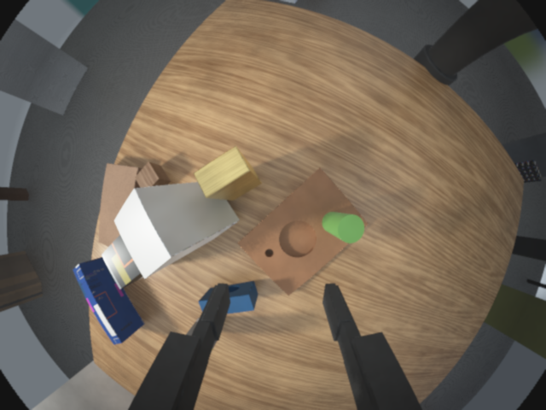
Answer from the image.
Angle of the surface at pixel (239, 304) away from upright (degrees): 90
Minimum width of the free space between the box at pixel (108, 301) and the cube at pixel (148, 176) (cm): 15.9
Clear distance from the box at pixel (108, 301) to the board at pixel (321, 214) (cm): 23.3
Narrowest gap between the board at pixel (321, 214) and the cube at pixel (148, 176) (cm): 12.4
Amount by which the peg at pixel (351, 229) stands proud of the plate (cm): 6.6
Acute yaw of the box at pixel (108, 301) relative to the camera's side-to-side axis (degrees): 61
